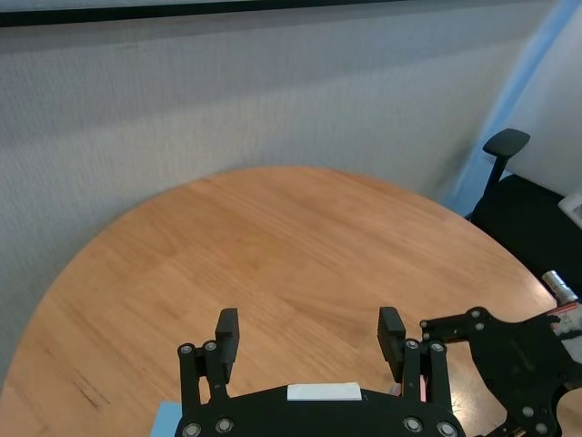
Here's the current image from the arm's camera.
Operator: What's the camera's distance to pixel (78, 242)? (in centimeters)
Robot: 49.1 centimeters
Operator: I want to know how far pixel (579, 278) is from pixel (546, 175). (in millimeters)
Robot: 441 millimeters
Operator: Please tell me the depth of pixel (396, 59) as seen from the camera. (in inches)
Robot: 28.3 inches
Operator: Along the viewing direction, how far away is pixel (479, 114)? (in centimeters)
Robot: 115.5 centimeters
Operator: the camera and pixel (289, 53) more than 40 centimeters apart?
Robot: Yes
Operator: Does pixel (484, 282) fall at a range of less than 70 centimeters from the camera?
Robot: Yes
